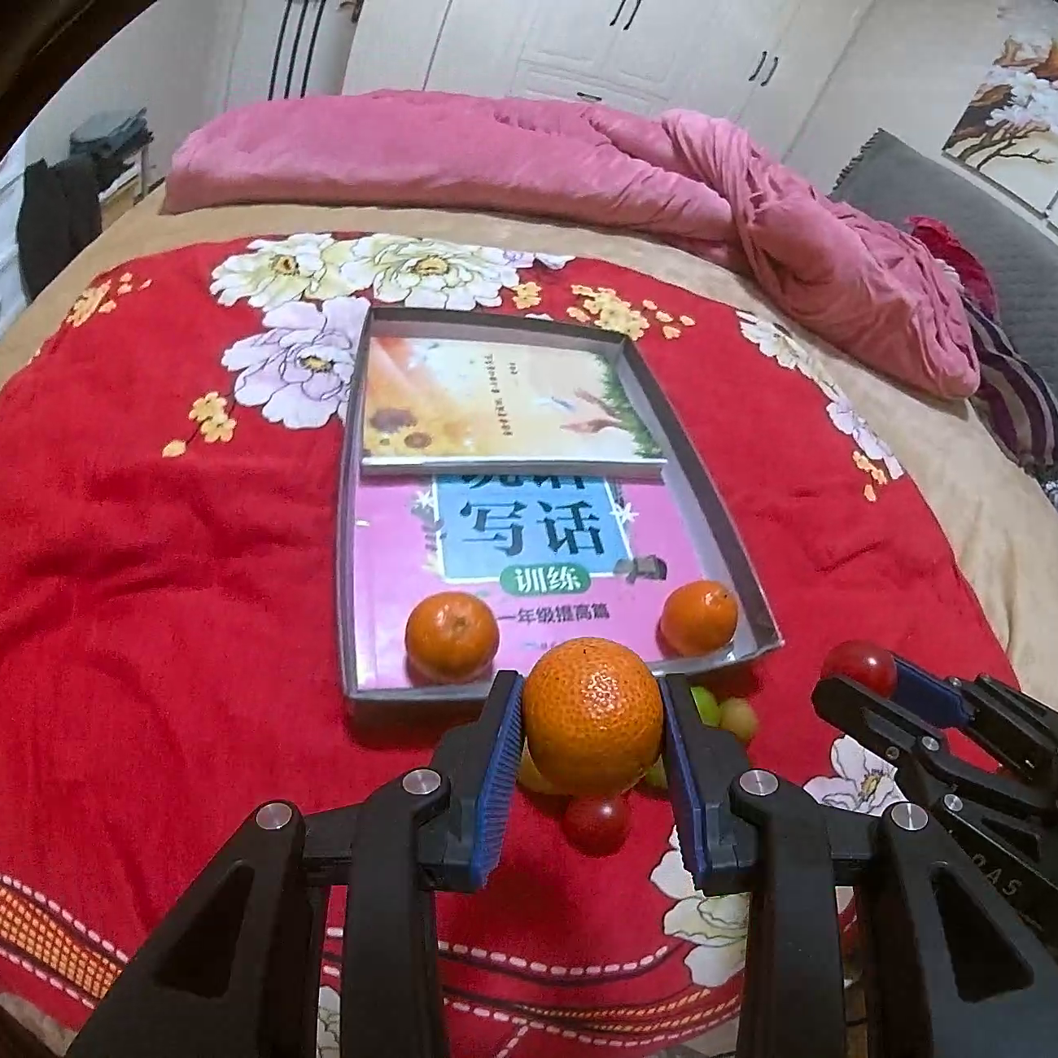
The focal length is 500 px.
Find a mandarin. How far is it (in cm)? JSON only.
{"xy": [590, 699], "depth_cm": 10.2}
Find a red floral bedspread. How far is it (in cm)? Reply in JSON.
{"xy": [206, 644], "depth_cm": 18.6}
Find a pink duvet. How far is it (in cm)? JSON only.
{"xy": [432, 148], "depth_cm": 50.4}
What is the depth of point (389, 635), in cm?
22.5
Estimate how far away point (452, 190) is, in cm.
52.7
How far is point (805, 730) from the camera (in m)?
0.272
